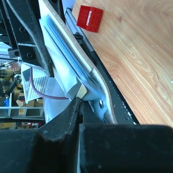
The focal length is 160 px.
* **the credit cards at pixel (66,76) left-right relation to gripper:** Left.
